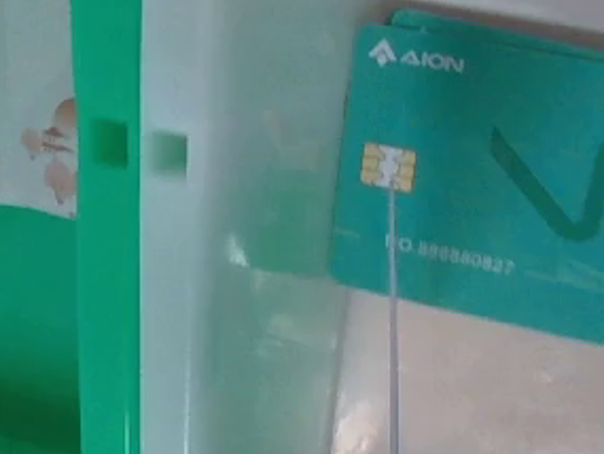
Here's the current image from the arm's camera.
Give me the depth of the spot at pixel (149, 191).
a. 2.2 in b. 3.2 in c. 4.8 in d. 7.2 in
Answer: c. 4.8 in
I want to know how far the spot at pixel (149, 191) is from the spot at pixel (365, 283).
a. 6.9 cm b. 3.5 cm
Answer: a. 6.9 cm
